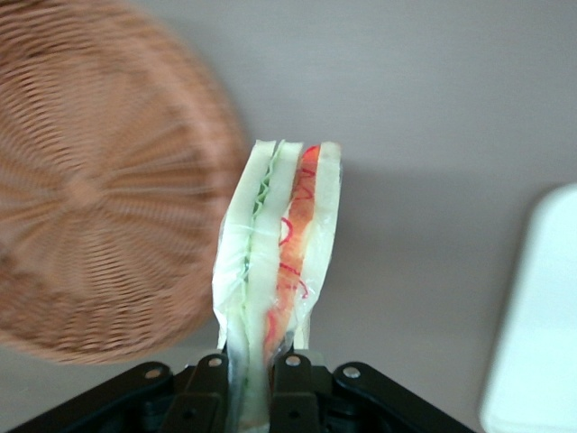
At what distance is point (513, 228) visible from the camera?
0.300 m

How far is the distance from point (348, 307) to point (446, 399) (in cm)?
14.5

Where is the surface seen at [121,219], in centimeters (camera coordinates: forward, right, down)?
(30.7, -14.9, -0.1)

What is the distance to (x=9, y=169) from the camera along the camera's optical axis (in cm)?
30.0

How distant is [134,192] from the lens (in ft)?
0.981

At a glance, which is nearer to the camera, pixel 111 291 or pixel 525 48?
pixel 525 48

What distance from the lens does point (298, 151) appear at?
16.6 cm

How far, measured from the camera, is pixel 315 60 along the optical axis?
0.892 ft

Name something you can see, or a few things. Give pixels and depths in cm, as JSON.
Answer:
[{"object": "cream tray", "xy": [541, 316], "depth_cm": 31.8}, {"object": "sandwich", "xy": [281, 253], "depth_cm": 13.5}, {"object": "basket", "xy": [90, 198], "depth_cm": 30.4}]

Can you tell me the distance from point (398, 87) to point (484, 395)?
309 millimetres

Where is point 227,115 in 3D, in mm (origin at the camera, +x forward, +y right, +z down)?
(237, -43, -72)

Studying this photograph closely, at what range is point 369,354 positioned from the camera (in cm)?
34.3

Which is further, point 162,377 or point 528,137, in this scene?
point 528,137

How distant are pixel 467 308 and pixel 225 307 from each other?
0.275 m

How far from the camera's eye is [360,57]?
27.0 cm

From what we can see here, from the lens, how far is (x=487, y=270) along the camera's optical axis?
0.312 meters

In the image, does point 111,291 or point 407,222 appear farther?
point 111,291

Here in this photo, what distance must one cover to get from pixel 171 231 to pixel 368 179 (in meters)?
0.176
